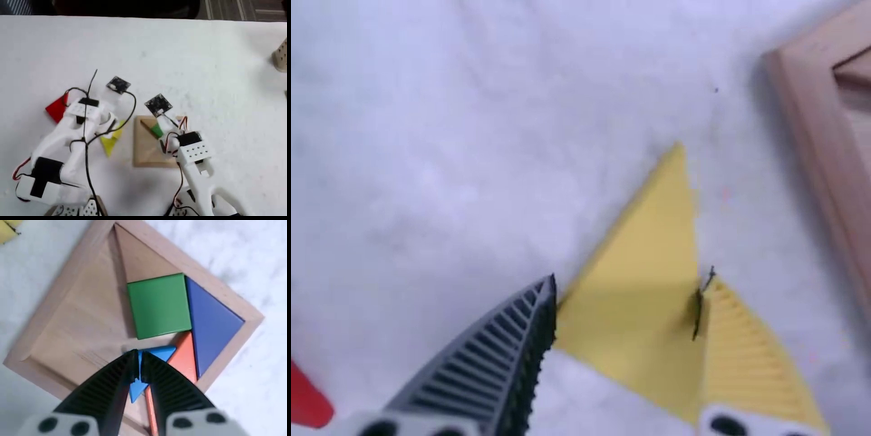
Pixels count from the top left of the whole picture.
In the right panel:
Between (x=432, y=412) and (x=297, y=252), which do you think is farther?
(x=297, y=252)

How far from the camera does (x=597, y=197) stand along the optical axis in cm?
11.6

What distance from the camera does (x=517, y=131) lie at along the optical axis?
0.363 feet

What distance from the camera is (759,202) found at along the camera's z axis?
114 millimetres

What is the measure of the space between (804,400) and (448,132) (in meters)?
0.105

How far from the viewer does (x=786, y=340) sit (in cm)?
12.7

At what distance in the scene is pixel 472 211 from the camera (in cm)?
11.9

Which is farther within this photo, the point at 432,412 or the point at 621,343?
the point at 621,343

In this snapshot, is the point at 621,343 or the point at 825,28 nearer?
the point at 825,28

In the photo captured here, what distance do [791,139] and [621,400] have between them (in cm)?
9.6

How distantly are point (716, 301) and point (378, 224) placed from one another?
9.9cm

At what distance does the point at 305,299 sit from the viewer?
13.1 centimetres

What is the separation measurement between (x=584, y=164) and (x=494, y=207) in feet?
0.095

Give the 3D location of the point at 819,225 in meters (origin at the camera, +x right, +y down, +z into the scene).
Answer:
(0.066, 0.002, 0.115)

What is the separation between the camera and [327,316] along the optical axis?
0.435ft

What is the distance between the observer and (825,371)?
13.0 centimetres

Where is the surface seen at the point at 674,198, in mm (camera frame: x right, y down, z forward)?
(25, -5, 110)
